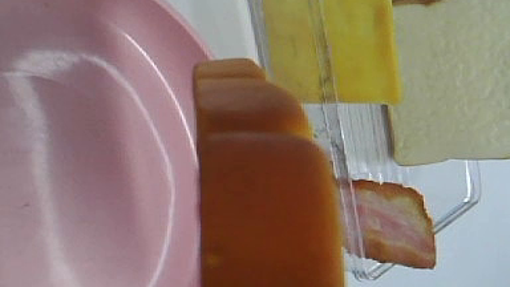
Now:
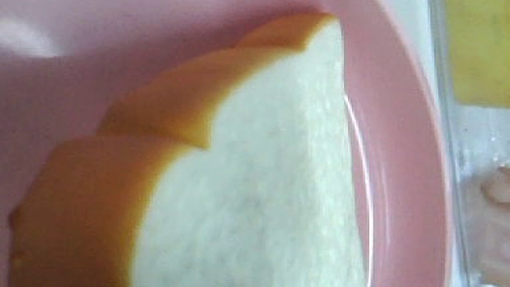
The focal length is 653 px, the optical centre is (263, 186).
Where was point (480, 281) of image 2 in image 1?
hidden
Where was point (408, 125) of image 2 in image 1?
hidden
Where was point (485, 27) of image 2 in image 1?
[287, 43]
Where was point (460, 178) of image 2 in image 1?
hidden
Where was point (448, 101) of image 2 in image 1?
hidden
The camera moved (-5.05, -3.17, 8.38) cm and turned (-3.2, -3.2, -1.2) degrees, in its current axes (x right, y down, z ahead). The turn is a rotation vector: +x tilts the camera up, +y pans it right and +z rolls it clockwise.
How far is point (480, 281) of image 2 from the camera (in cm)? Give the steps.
In image 1: hidden, so can't triangulate
Depth ~ 29.7 cm
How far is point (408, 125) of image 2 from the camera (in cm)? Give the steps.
In image 1: hidden, so can't triangulate
Depth ~ 21.4 cm
